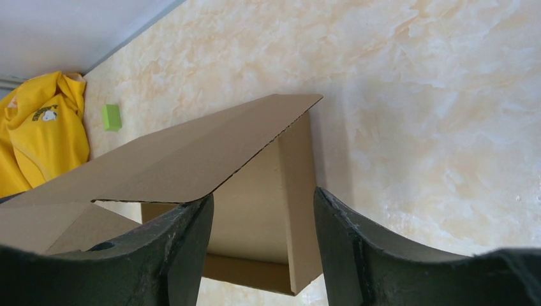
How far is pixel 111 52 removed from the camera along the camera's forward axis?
1.968 feet

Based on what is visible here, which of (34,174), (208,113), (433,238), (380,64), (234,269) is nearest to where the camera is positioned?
(433,238)

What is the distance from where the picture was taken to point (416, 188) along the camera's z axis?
0.248m

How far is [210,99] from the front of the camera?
40.7 cm

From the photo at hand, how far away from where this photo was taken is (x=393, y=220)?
0.259 meters

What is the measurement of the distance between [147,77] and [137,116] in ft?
0.260

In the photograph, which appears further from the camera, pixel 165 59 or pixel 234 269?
pixel 165 59

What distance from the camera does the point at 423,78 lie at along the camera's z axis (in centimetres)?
24.4

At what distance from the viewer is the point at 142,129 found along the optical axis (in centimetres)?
51.6

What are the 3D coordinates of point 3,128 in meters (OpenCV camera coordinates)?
(-0.629, -0.062, 0.642)

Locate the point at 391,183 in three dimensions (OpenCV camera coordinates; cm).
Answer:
(11.4, 2.8, 26.1)

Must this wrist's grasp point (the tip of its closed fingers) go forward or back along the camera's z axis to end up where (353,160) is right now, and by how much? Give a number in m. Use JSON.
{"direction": "forward", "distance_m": 0.133}

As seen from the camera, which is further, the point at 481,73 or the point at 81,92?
the point at 81,92

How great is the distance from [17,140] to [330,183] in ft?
2.338

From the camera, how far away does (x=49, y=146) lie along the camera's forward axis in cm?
60.3

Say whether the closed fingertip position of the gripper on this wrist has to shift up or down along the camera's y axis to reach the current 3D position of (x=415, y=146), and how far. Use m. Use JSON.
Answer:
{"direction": "up", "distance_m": 0.028}

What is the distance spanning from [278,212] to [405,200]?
0.477 ft

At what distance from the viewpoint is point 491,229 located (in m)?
0.216

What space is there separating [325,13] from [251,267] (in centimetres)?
31.1

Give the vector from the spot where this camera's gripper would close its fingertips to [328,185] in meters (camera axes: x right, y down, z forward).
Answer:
(0.066, 0.012, 0.149)

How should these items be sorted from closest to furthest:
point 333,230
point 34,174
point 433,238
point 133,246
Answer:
point 133,246 → point 333,230 → point 433,238 → point 34,174

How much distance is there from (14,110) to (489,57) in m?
0.884

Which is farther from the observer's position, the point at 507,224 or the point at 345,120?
the point at 345,120

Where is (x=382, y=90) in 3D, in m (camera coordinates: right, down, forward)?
(0.108, -0.062, 0.265)

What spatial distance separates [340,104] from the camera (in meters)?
0.290

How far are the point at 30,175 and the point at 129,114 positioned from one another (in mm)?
323

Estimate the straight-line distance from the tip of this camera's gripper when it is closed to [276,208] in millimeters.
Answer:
195
